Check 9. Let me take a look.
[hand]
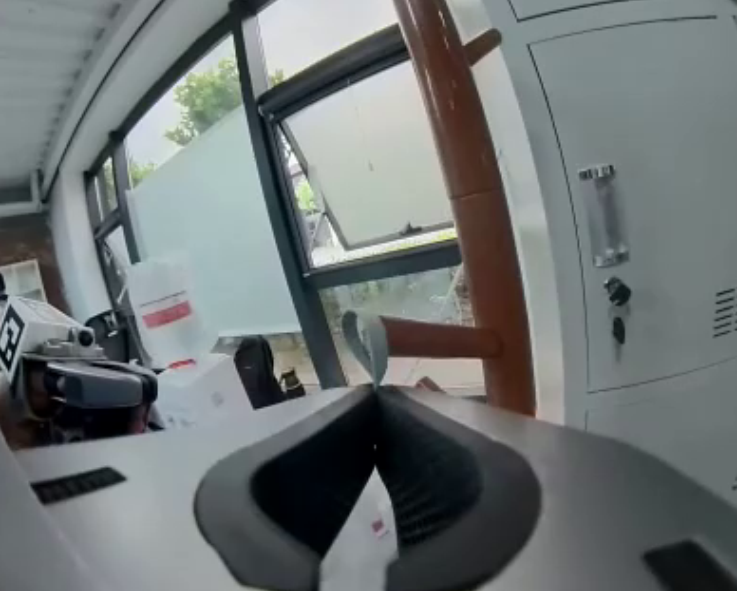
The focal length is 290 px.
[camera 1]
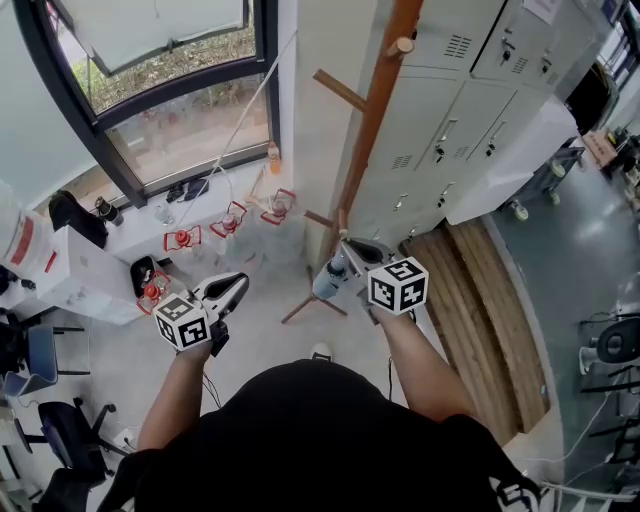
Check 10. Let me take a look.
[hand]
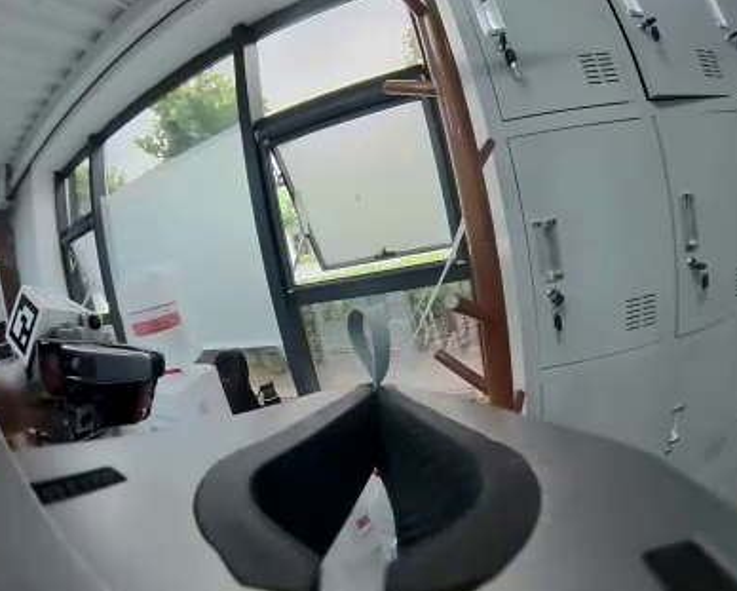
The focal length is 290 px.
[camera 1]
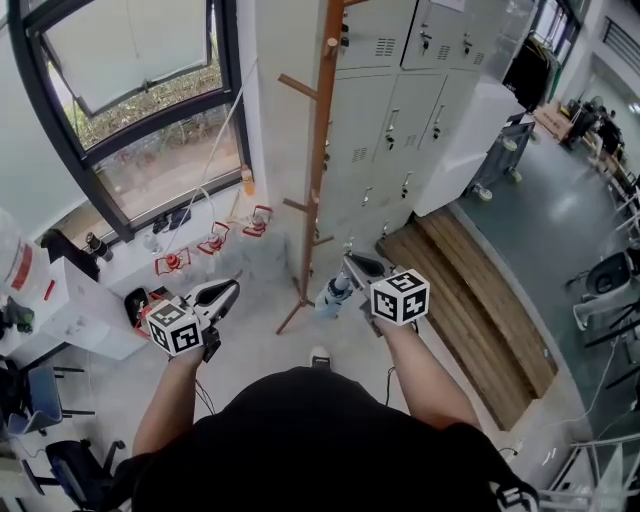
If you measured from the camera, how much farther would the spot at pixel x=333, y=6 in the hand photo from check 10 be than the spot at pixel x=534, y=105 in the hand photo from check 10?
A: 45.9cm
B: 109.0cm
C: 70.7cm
C
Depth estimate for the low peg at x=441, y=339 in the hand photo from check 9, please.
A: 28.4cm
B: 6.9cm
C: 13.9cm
C
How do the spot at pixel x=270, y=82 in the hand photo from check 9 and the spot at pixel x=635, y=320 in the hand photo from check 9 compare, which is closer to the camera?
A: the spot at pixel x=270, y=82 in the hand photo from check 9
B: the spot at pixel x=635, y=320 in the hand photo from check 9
B
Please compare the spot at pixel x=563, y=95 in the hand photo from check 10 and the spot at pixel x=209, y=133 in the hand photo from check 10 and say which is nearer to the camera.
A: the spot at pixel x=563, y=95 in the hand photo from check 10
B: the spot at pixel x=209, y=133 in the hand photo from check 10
A
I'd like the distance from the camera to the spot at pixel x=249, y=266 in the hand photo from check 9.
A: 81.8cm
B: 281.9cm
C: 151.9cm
C
